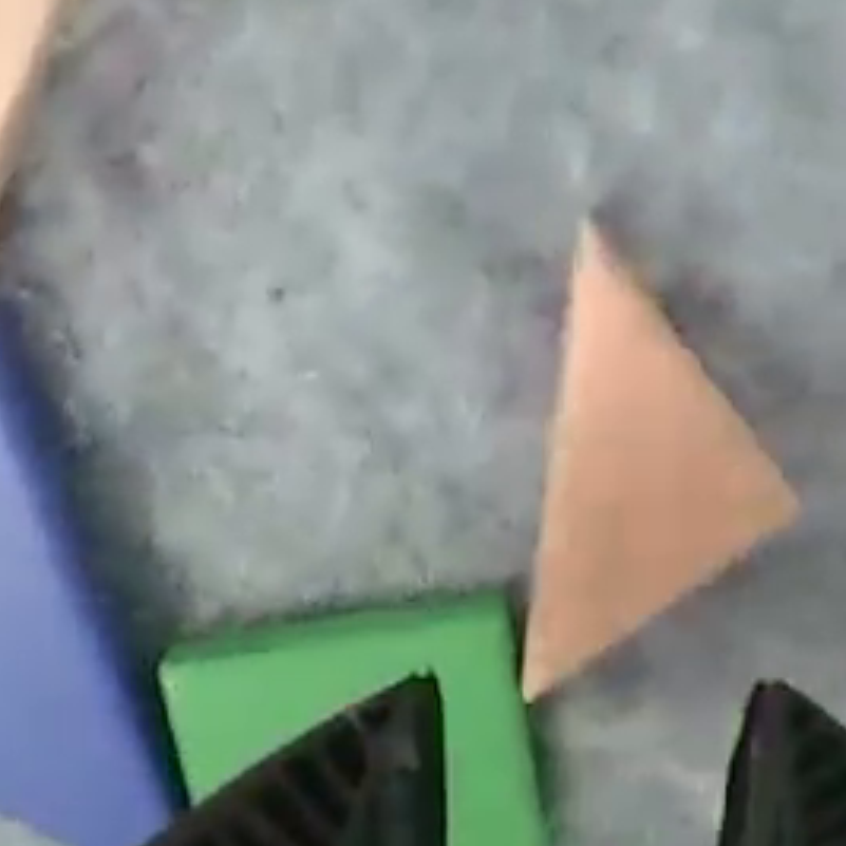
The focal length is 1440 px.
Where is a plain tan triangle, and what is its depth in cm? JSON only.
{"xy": [660, 486], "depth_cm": 13.5}
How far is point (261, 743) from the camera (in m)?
0.146
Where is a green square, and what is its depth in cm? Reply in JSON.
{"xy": [251, 689], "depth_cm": 14.4}
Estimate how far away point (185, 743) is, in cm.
14.6
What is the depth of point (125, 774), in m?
0.146
